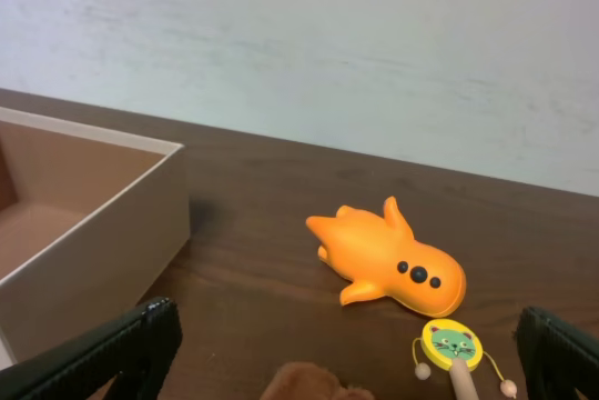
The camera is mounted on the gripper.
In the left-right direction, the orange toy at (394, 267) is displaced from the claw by 4.0 cm right.
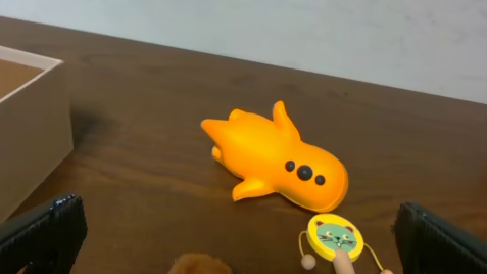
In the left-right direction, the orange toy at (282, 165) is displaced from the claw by 4.0 cm right.
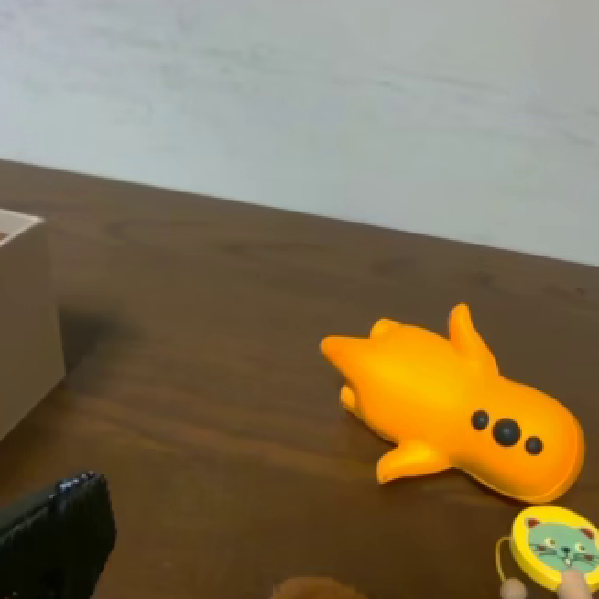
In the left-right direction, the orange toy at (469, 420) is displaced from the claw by 4.2 cm right.
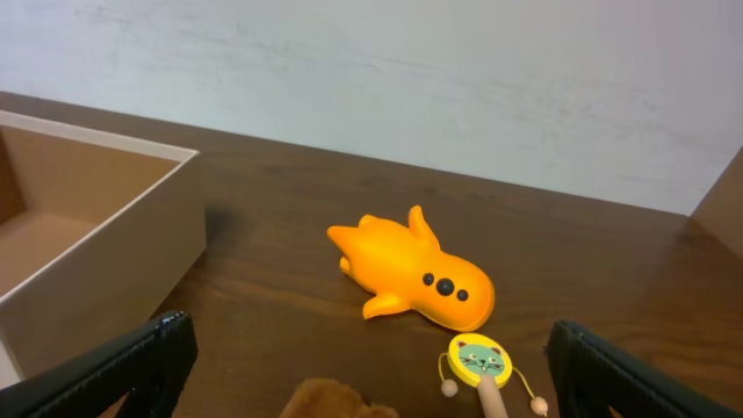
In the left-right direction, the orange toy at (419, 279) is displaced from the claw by 4.0 cm right.
